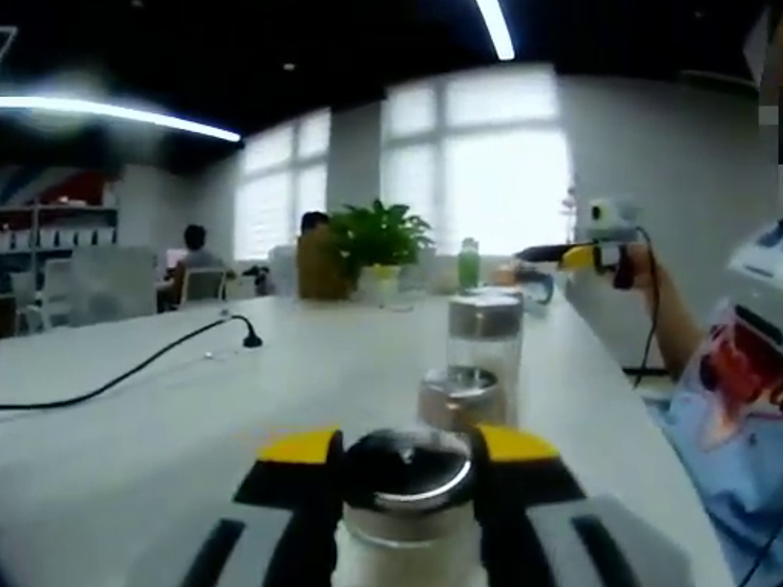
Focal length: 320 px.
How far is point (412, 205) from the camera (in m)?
2.889
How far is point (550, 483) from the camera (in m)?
0.065
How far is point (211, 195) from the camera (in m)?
4.227
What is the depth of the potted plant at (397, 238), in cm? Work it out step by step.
Physical size ≈ 33.4 cm
Edges: (340, 253), (429, 231)
Apparent size = √((429 − 340)² + (253 − 231)²) = 92 px
Depth = focal length × physical size / apparent size = 320 × 33.4 / 92 = 116.2 cm
